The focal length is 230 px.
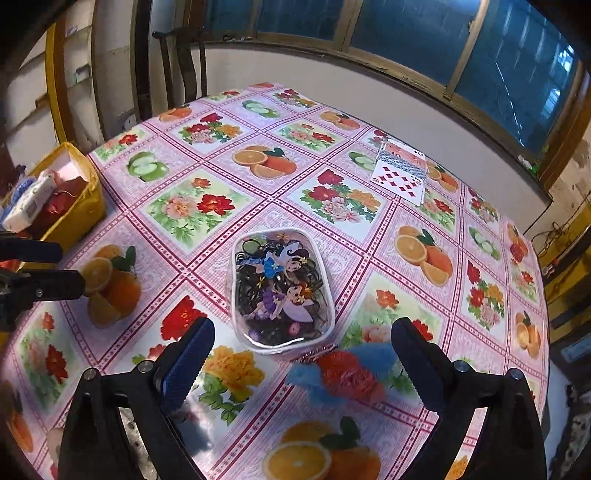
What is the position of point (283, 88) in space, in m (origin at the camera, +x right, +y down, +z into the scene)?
(-0.045, -0.422, 0.463)

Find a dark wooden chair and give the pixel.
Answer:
[181,66]

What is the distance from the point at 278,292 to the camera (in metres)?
0.157

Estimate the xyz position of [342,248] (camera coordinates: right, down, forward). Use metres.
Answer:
(0.042, -0.006, 0.228)

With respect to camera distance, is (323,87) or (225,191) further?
(323,87)

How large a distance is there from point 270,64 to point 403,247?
138.2 cm

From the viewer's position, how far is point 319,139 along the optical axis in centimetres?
36.2

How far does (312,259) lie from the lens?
0.564ft

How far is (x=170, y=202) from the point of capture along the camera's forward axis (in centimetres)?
22.2

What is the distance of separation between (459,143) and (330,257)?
1.085 metres

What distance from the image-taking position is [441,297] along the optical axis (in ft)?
0.714

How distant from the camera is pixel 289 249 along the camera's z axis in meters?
0.178

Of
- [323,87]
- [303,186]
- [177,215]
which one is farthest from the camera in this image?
[323,87]

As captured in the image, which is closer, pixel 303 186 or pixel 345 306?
pixel 345 306

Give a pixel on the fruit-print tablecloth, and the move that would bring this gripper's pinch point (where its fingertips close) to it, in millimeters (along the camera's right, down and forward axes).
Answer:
(207,206), offset (-103, -88, 99)

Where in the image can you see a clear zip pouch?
(282, 291)

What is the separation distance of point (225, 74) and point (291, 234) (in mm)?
1662

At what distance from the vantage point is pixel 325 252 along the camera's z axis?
8.71 inches

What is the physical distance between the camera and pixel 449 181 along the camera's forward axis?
38.3 cm

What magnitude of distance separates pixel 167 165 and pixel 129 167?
2.54 inches
